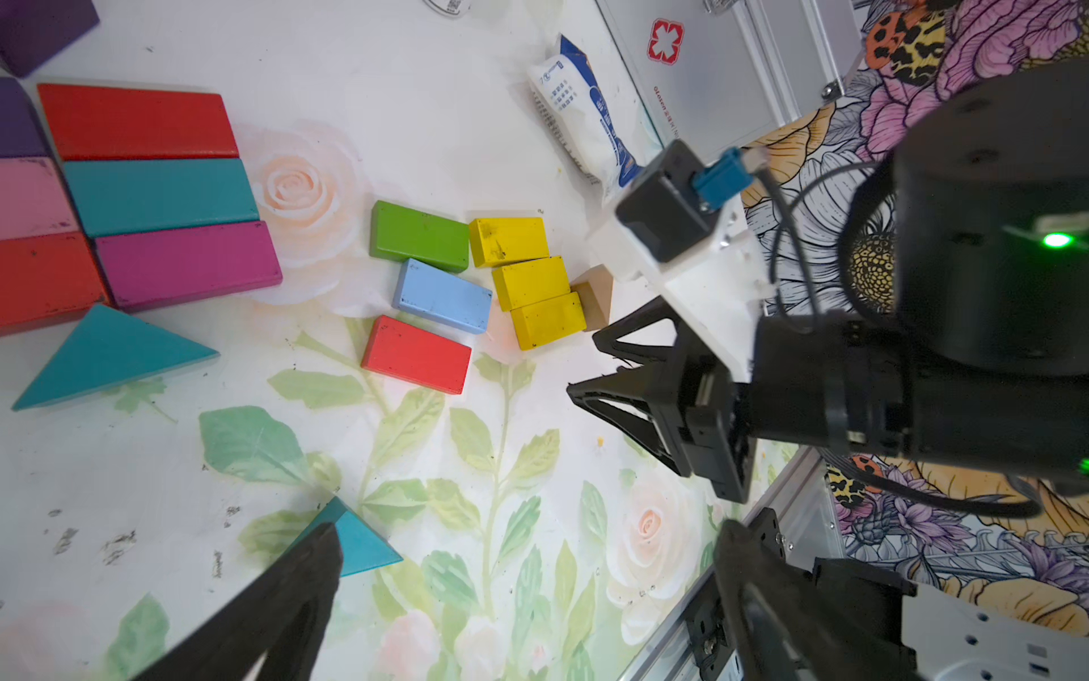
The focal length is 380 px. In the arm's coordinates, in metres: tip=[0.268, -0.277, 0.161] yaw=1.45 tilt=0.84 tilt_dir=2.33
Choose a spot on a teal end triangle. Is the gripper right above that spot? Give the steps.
Teal end triangle: at (115, 350)
Going straight down, the gripper lands at: (376, 458)
Offset right in the picture ≈ -0.105 m
Offset up in the picture ≈ 0.051 m
Picture right, in the arm's axes = (cos(yaw), sin(yaw)) = (cos(1.45), sin(1.45)) = (0.121, 0.993)
Picture up, in the arm's axes = (-sin(yaw), cos(yaw)) = (-0.993, 0.121)
Move = offset right × picture right + offset up × picture up = -0.105 × (0.121, 0.993) + 0.051 × (-0.993, 0.121) = (-0.063, -0.098) m
New position = tip + move = (0.268, -0.277) + (-0.063, -0.098) = (0.205, -0.375) m
Length of the move = √((-0.063)² + (-0.098)²) = 0.117 m
Lined up (within 0.02 m)? 0.117 ≥ 0.02, so no
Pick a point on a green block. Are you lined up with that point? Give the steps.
Green block: at (417, 235)
Going straight down, the gripper lands at: (376, 458)
Offset right in the picture ≈ 0.017 m
Offset up in the picture ≈ 0.127 m
Picture right, in the arm's axes = (cos(yaw), sin(yaw)) = (cos(1.45), sin(1.45)) = (0.121, 0.993)
Picture up, in the arm's axes = (-sin(yaw), cos(yaw)) = (-0.993, 0.121)
Move = offset right × picture right + offset up × picture up = 0.017 × (0.121, 0.993) + 0.127 × (-0.993, 0.121) = (-0.124, 0.032) m
New position = tip + move = (0.268, -0.277) + (-0.124, 0.032) = (0.144, -0.245) m
Length of the move = √((-0.124)² + 0.032²) = 0.128 m
Lined up (within 0.02 m)? 0.128 ≥ 0.02, so no
